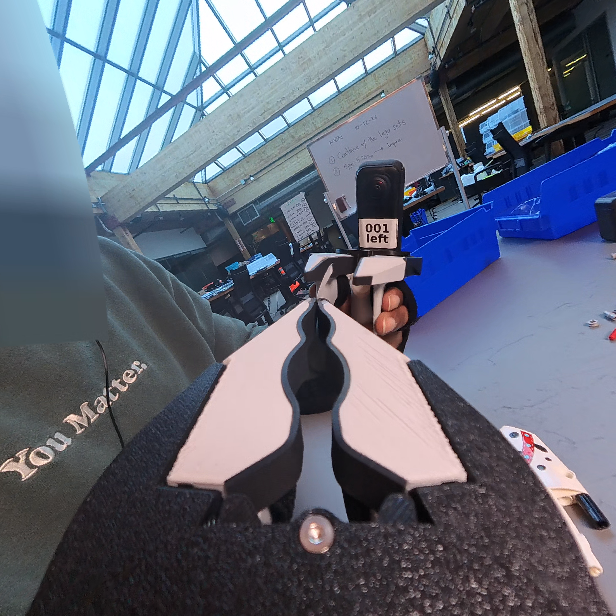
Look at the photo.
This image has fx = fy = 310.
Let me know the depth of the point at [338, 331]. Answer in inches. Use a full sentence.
Relative to the camera, the point at [338, 331] sits at a depth of 4.3 inches.

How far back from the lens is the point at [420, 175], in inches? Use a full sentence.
The z-distance from the camera to the point at [420, 175] is 95.1 inches.

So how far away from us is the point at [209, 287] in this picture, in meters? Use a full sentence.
The camera sees the point at [209, 287] at a depth of 4.288 meters.

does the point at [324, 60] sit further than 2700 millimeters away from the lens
yes

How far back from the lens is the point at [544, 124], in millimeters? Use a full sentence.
The point at [544, 124] lies at roughly 4606 millimeters from the camera.

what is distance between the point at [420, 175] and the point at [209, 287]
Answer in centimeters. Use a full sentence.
The Euclidean distance from the point at [420, 175] to the point at [209, 287] measures 295.9 centimeters.

